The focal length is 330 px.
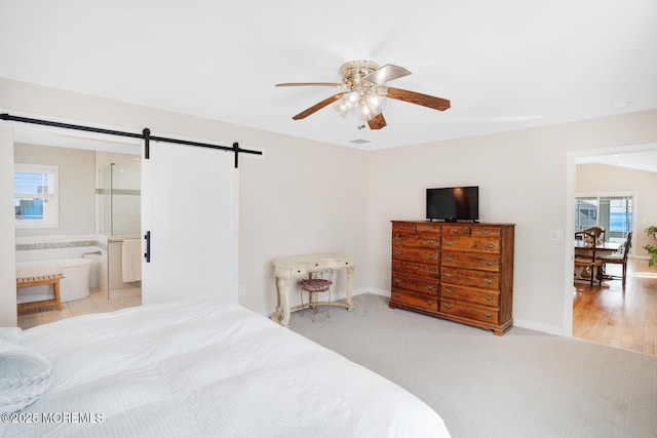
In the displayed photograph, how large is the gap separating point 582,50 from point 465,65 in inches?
27.3

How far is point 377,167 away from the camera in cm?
550

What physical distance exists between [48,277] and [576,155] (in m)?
6.70

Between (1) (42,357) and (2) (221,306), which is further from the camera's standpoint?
(2) (221,306)

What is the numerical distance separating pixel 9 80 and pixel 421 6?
3.19 meters

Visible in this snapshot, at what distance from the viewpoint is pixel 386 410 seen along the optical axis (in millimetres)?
1214

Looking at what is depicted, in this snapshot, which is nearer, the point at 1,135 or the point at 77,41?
the point at 77,41

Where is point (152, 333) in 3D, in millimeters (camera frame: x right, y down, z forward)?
(-1016, 663, 1897)

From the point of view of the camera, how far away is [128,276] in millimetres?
5031

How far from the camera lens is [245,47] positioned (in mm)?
2123

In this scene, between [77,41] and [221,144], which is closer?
[77,41]

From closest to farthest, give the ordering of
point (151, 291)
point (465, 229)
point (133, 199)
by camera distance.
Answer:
point (151, 291)
point (465, 229)
point (133, 199)

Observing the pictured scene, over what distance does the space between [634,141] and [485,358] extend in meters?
2.67

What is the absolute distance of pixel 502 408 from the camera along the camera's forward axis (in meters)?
2.35

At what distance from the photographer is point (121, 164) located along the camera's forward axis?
18.3ft

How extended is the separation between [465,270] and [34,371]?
12.8 ft

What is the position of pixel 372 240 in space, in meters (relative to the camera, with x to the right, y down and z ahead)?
(0.74, 0.37, 5.58)

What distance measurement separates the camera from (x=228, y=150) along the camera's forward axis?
3.85 meters

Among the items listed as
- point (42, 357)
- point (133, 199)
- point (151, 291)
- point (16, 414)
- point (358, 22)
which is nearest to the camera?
point (16, 414)

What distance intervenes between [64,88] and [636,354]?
5.88m

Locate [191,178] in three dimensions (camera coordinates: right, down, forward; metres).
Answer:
(-1.50, -0.44, 3.59)

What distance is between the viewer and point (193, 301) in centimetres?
250

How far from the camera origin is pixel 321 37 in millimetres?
1980
